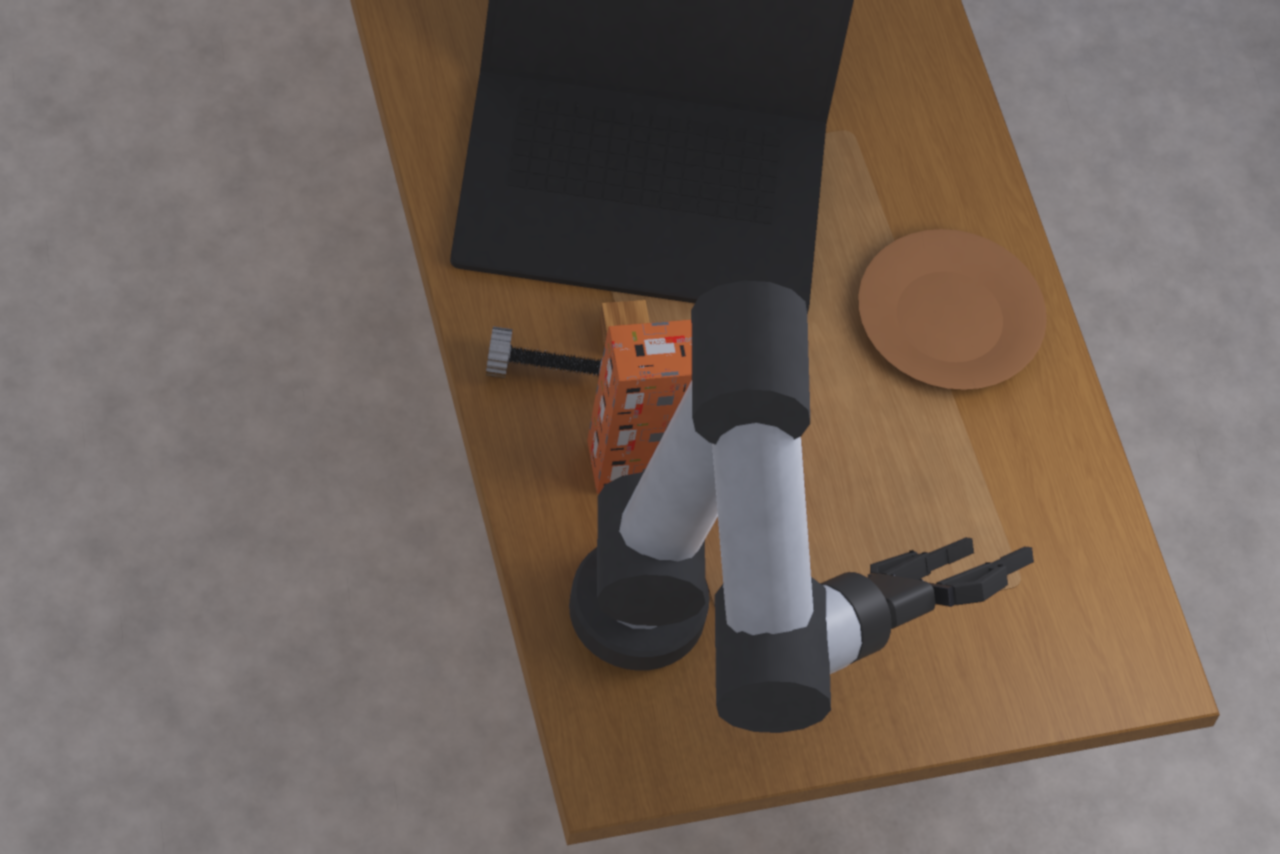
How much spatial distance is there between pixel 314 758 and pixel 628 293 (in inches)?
28.03

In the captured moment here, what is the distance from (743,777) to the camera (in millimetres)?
3205

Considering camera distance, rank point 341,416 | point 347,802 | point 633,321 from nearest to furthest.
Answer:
point 633,321 < point 347,802 < point 341,416

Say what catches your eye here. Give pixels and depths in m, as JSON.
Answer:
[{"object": "plate", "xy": [952, 309], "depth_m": 3.487}, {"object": "bolt", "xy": [510, 354], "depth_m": 3.375}]

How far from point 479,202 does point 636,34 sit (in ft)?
0.757

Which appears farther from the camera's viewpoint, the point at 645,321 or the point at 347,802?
the point at 347,802

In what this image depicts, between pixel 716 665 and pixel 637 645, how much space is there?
9.88 inches

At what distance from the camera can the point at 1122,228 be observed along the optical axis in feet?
14.200

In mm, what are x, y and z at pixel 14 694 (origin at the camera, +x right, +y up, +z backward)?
(-678, -290, -3846)

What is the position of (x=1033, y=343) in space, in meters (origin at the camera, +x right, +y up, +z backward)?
(0.384, 0.081, -3.460)

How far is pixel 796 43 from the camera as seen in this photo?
3.507 m

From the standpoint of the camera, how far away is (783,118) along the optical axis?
3575 millimetres

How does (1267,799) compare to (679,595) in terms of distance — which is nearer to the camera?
(679,595)

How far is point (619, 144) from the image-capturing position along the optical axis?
3535mm

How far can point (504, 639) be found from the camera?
3.945 metres

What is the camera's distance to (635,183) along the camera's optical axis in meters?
3.513

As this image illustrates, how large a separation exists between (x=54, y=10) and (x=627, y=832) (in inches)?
62.79

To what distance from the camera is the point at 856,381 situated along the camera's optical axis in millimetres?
3436
